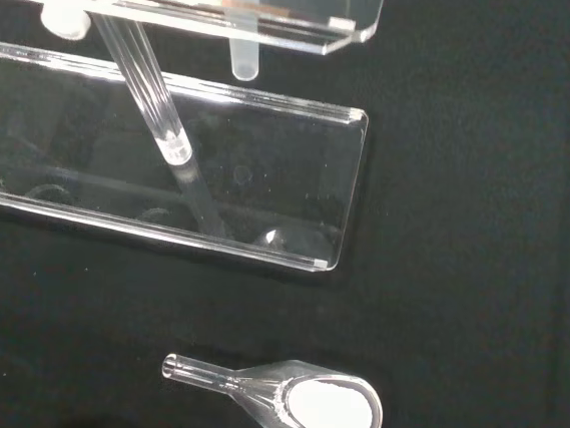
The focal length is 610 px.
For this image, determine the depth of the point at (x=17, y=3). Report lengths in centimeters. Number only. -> 38.1
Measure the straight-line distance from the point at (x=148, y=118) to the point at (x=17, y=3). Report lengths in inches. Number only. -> 6.3
